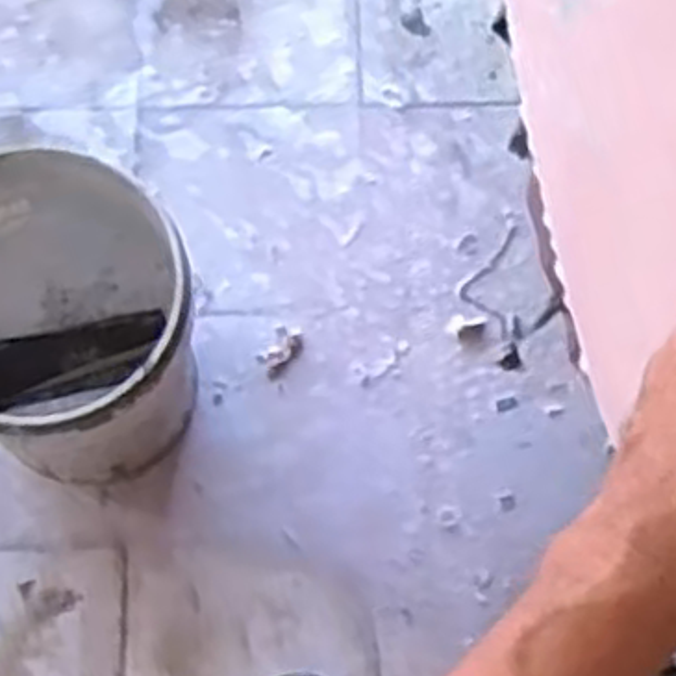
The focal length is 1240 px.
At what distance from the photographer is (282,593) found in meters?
1.44

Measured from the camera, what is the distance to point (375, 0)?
175.6 cm

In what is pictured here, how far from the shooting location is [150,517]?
1489 millimetres

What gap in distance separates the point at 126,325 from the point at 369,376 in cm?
32.2

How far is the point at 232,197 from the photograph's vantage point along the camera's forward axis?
64.91 inches

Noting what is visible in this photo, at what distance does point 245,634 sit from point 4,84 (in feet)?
2.66

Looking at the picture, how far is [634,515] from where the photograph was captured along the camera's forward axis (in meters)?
0.38

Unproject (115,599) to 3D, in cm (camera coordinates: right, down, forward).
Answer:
(-26.3, 31.0, 144.8)

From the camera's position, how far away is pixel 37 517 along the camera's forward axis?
148.1cm

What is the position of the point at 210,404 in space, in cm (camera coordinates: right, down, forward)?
(-15.8, 8.4, 153.6)

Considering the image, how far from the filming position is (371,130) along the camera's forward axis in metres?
1.69

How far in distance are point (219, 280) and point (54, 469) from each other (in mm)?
326

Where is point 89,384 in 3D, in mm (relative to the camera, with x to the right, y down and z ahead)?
(-273, 53, 1374)

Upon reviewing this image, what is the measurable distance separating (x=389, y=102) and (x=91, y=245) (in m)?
0.50

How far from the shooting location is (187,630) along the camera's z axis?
4.702 ft

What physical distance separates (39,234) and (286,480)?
405mm

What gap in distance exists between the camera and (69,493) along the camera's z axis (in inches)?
58.11
